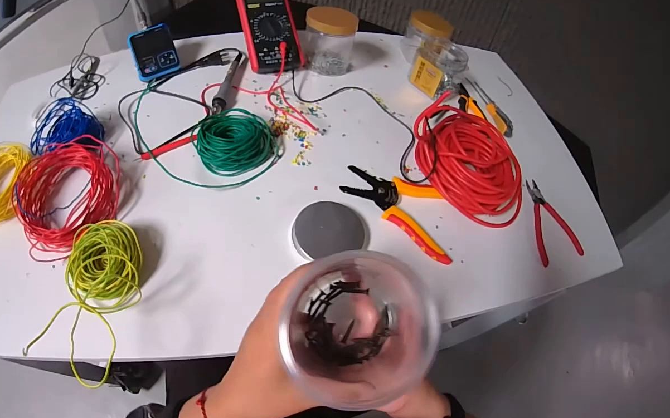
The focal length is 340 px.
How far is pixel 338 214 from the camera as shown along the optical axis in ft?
1.335

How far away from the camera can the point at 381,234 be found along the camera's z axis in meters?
0.405

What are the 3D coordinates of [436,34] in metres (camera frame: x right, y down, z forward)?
(0.210, -0.339, 0.587)

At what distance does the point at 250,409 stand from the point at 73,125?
0.448 m

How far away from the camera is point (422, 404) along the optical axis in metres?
0.289

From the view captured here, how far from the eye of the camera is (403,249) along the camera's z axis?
15.78 inches

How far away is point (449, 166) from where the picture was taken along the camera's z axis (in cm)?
44.6

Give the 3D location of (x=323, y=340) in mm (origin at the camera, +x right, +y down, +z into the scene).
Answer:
(-8, 116, 288)

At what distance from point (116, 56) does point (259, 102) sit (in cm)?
35.3

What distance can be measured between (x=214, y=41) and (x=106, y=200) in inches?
15.64

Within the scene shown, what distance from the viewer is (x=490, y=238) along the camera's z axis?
0.439m

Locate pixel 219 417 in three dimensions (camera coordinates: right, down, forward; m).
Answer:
(-0.083, 0.159, 0.214)

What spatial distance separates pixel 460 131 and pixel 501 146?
8.3cm

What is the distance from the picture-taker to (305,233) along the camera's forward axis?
0.388 m

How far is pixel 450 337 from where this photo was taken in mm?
982

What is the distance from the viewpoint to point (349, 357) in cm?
28.6
